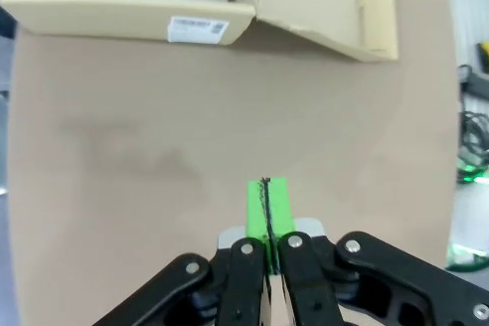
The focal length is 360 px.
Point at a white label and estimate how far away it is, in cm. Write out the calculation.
Location: (198, 28)
Endpoints: (168, 28), (224, 32)
Size in pixels = sqrt((224 - 168)^2 + (32 - 28)^2) = 56 px
Physical size ≈ 5.0 cm
Depth = focal length * physical size / size in pixels = 360 * 5.0 / 56 = 32.1 cm
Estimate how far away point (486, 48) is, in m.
0.60
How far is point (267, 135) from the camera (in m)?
0.40
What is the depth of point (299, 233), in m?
0.11
